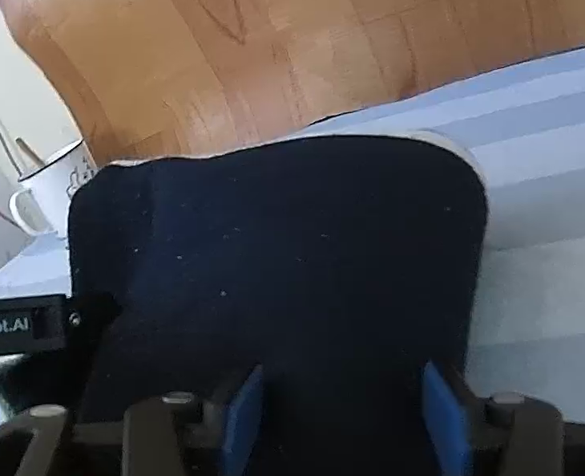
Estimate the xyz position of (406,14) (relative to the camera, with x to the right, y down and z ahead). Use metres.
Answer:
(0.094, -0.190, 0.474)

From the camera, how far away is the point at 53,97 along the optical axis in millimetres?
679

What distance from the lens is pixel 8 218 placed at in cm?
82.1

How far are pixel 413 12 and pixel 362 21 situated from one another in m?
0.047

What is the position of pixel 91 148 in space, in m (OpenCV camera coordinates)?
(-0.246, -0.107, 0.696)

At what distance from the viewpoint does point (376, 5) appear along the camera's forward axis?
1.579 ft

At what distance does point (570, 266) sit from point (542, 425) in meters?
0.148

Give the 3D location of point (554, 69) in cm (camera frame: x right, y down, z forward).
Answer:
(19.4, -12.7, 40.3)

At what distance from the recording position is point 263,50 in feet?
1.790

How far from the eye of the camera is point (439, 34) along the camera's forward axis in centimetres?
47.1

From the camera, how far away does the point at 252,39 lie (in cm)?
54.5

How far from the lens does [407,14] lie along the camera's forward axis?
47.4cm

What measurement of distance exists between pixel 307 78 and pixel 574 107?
27.6 cm

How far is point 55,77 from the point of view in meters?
0.659

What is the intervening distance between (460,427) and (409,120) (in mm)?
380

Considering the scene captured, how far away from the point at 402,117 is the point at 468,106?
6.5 centimetres

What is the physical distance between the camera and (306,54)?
533mm

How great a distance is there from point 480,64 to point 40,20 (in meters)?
0.494
